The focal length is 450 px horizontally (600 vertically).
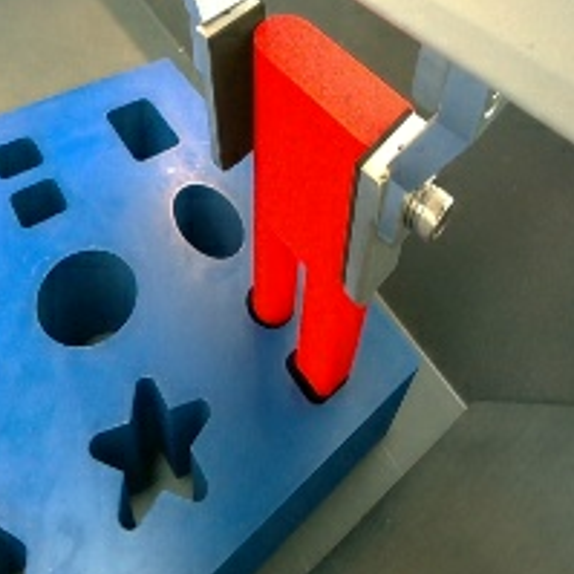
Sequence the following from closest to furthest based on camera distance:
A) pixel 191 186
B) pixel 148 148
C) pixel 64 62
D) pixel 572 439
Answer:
pixel 572 439, pixel 191 186, pixel 148 148, pixel 64 62

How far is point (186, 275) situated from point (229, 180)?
0.06 meters

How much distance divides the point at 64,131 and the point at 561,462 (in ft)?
0.91

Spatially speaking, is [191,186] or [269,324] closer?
[269,324]

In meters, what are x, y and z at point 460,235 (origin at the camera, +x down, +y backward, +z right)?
(-0.021, -0.248, 0.094)

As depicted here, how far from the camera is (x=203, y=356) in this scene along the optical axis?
19.2 cm

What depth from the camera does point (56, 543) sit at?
0.482 ft

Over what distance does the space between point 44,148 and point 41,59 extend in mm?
172

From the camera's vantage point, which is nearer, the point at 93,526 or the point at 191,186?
the point at 93,526

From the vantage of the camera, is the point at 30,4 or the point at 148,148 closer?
the point at 148,148

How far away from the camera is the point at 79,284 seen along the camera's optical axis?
221 mm

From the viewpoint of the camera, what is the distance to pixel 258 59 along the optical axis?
13.0 cm

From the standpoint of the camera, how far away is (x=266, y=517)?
162 millimetres

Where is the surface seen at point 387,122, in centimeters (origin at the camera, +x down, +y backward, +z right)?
(-3.1, -11.4, 2.5)

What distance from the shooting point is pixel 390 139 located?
0.366 feet

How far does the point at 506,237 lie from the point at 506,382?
0.189ft

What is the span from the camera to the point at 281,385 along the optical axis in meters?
0.19

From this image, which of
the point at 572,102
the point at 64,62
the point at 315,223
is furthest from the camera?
the point at 64,62

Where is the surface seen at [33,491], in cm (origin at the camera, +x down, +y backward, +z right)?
(5.4, -15.4, -8.9)

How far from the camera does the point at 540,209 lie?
216 mm

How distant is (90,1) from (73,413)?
0.38m

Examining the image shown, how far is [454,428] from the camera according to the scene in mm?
239

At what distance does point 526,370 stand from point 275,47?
0.600 ft
